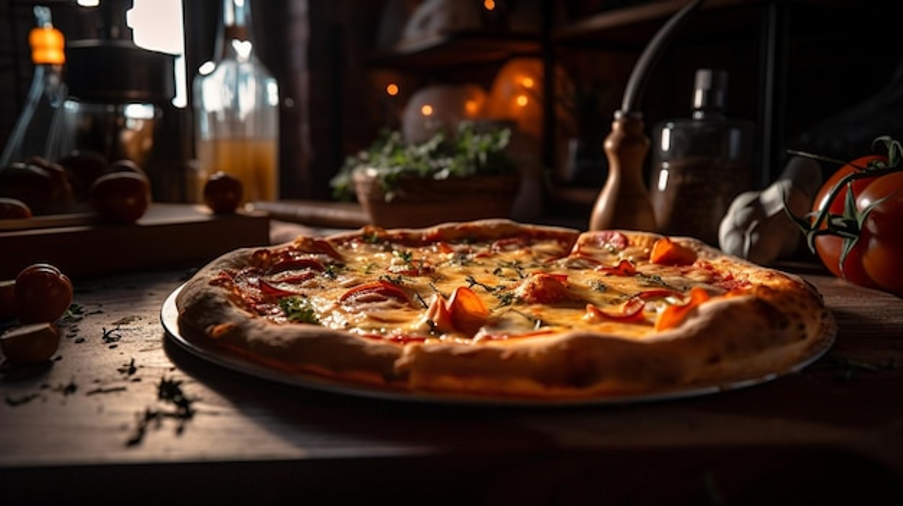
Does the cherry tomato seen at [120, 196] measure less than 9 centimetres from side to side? yes
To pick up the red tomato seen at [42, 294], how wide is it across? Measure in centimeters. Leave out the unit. 3.0
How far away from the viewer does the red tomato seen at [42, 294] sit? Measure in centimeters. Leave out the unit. 57.1
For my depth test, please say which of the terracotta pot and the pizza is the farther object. terracotta pot
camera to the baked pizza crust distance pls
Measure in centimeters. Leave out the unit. 47.6
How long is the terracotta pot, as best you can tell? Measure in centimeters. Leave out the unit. 13.2
